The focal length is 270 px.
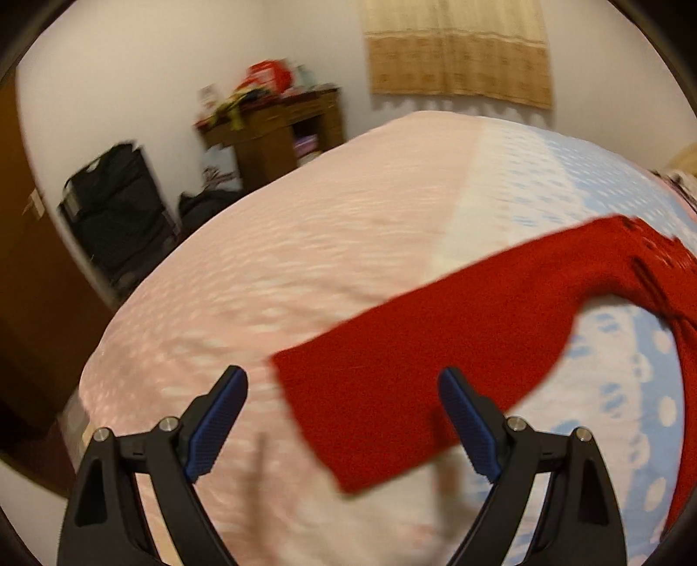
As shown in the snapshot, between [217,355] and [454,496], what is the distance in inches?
6.88

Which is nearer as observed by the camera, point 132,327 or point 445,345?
point 445,345

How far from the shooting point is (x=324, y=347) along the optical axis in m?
0.167

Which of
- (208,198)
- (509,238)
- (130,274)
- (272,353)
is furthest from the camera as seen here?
(208,198)

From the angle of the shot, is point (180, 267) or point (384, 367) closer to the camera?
point (384, 367)

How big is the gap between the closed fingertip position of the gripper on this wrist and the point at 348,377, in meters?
0.022

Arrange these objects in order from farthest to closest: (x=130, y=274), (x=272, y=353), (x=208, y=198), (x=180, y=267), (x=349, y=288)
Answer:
(x=208, y=198) → (x=130, y=274) → (x=180, y=267) → (x=349, y=288) → (x=272, y=353)

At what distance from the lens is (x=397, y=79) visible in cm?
159.3

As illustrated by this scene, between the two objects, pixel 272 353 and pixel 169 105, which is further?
pixel 169 105

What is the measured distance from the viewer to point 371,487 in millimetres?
104

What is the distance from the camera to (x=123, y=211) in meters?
1.056

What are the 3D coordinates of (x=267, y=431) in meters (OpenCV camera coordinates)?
(-0.041, 0.076, 0.132)

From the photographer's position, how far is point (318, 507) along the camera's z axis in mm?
99

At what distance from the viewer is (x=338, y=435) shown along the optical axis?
4.90 inches

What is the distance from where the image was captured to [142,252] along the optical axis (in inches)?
46.31

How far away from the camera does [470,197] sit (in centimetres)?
31.0

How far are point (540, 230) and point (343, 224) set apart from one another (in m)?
0.235

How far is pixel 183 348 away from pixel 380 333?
154mm

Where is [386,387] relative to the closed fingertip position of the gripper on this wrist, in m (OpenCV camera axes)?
(0.025, 0.015, 0.010)

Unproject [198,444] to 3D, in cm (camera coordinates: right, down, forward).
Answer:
(-4.3, 4.4, 6.2)

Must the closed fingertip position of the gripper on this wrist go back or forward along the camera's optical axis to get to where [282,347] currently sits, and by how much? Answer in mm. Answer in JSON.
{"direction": "forward", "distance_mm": 43}

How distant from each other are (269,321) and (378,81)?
237.2 centimetres

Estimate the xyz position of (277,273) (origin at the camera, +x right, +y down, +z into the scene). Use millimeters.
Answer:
(-57, -21, 233)

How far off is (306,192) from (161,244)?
1342 millimetres

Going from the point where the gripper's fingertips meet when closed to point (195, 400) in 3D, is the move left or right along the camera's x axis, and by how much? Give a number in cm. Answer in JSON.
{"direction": "left", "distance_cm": 5.2}

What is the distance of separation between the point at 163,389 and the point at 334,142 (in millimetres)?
2340

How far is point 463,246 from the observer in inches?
9.07
